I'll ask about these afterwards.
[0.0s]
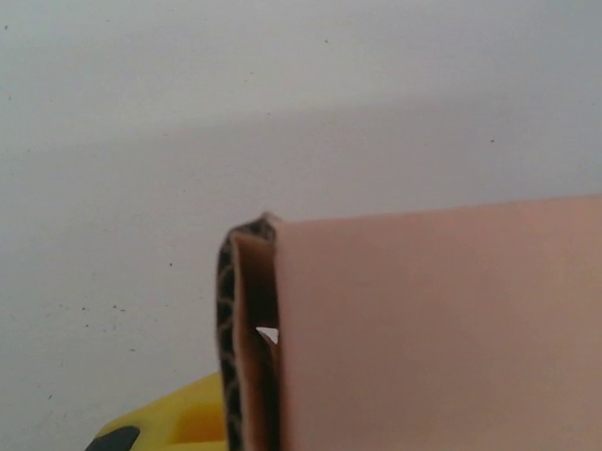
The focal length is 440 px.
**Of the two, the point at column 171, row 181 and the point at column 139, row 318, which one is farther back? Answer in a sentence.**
The point at column 171, row 181 is deeper.

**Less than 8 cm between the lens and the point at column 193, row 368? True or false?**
False.

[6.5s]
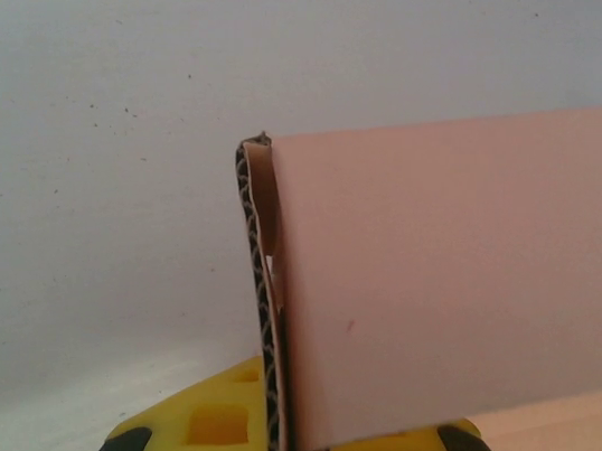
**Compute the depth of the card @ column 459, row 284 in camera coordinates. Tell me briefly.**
Somewhere near 6.0 cm.

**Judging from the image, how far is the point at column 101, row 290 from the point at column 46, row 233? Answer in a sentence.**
They're about 2.3 cm apart.

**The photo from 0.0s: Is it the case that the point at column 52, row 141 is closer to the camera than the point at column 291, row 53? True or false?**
True.

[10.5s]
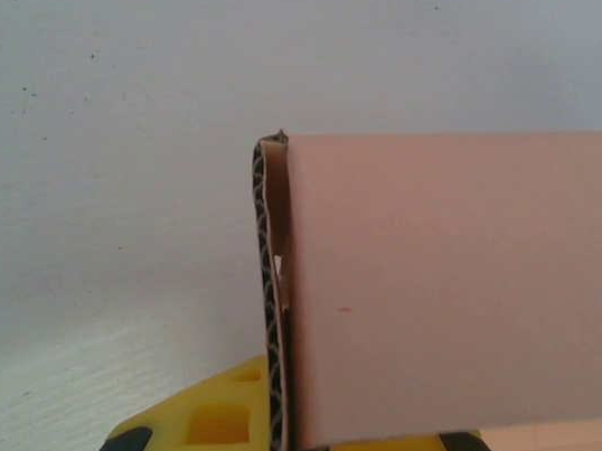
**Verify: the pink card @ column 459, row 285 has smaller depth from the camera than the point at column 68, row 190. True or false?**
True.

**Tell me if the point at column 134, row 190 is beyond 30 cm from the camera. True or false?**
False.

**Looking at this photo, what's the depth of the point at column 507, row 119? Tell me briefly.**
Estimated at 27.1 cm.

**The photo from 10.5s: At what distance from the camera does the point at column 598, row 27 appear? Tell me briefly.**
34.9 cm or so.

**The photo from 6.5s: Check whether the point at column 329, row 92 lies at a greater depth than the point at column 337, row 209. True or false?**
True.

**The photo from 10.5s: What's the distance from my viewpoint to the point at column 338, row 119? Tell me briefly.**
19.9 cm or so.

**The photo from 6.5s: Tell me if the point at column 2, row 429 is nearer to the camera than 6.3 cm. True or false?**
False.

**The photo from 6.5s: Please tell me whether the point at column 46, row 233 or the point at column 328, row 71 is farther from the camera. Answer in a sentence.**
The point at column 328, row 71 lies farther out.

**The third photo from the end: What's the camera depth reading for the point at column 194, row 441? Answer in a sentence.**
Its depth is about 6.9 cm.

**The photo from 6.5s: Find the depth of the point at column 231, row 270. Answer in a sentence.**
That's 14.4 cm.

